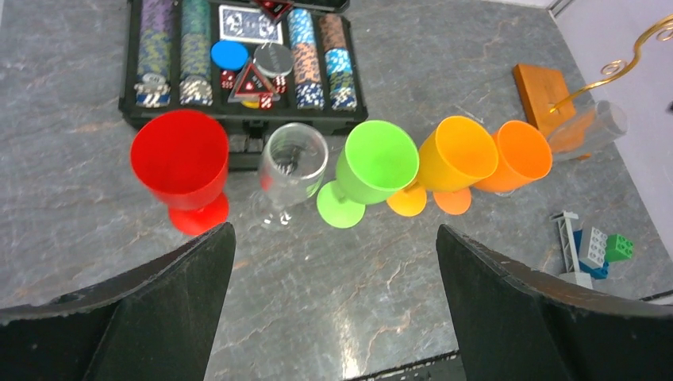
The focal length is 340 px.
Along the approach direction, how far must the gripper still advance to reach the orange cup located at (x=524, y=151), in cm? 25.8
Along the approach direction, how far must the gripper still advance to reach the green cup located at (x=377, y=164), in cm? 21.9
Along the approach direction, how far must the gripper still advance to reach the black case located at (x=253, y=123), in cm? 28.7
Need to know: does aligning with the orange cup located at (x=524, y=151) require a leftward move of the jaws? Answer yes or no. no
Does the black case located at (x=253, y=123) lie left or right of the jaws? left
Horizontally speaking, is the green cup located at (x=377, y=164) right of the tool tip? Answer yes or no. yes
